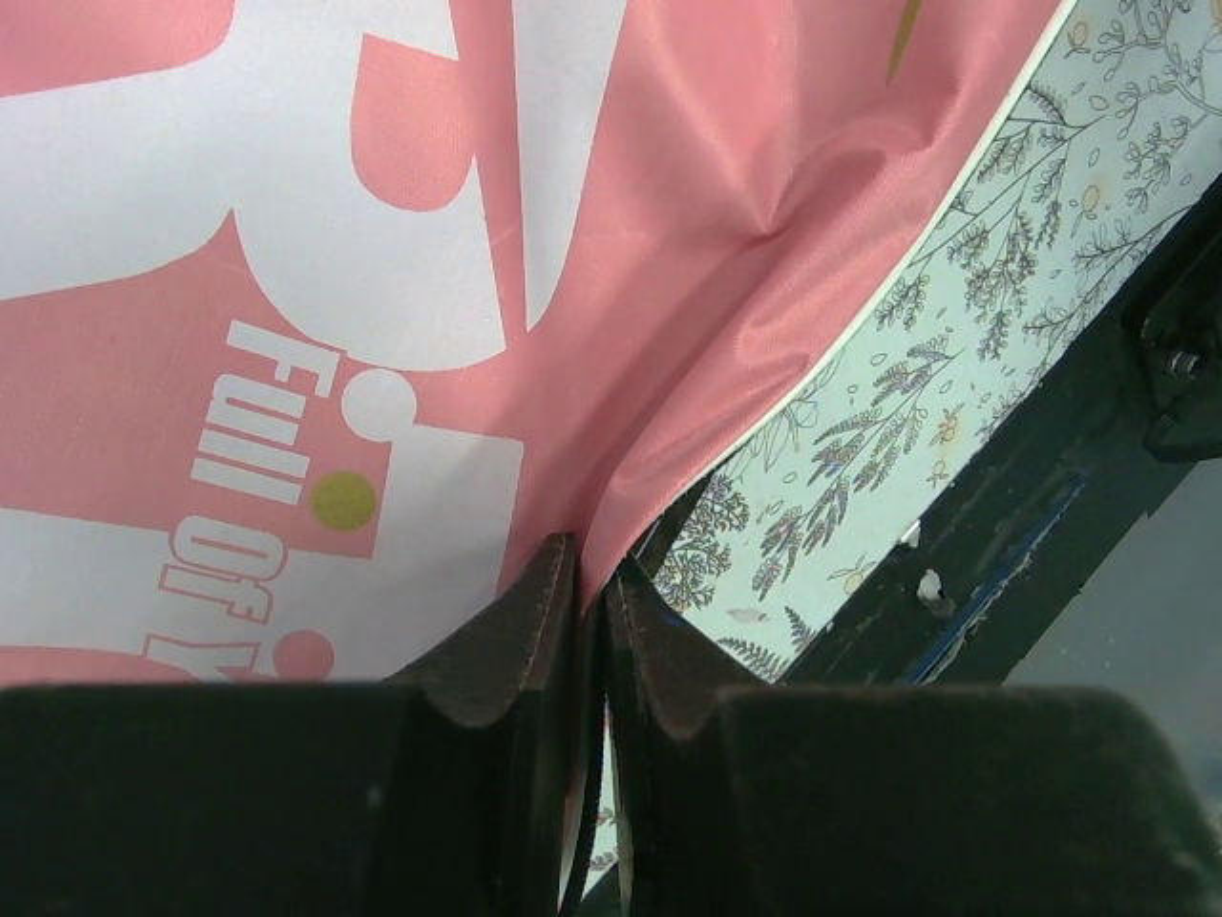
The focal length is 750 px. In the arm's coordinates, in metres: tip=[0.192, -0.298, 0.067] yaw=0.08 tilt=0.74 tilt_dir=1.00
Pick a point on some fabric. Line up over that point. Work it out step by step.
Fabric: at (388, 295)
Where the gripper would land: (496, 483)
Gap right in the picture ~ -0.030 m
Gap up in the picture ~ 0.051 m
Picture right, in the arm's axes = (cos(yaw), sin(yaw)) = (cos(0.08), sin(0.08)) = (0.997, 0.080)
Picture up, in the arm's axes = (-sin(yaw), cos(yaw)) = (-0.080, 0.997)
Move = gap right * picture right + gap up * picture up = -0.030 * (0.997, 0.080) + 0.051 * (-0.080, 0.997) = (-0.034, 0.048) m
Target = tip + move = (0.192, -0.298) + (-0.034, 0.048) = (0.158, -0.250) m
Distance to move = sqrt((-0.034)**2 + 0.048**2) = 0.059 m
Lined up to begin with (within 0.02 m)? 0.059 >= 0.02, so no
